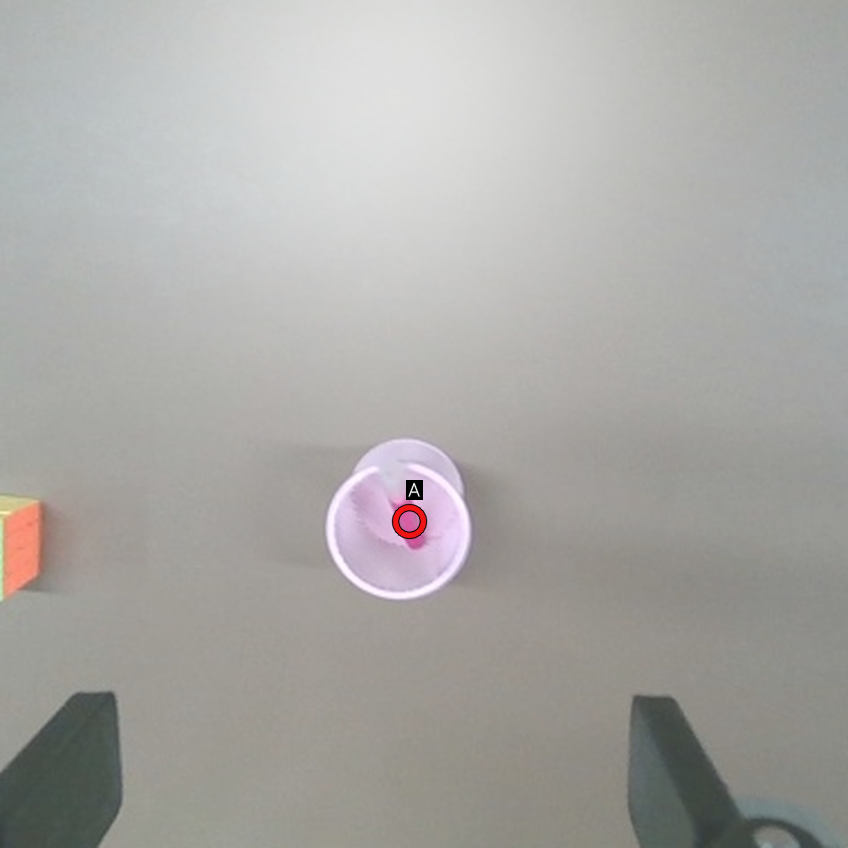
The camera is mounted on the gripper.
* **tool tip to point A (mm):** 426
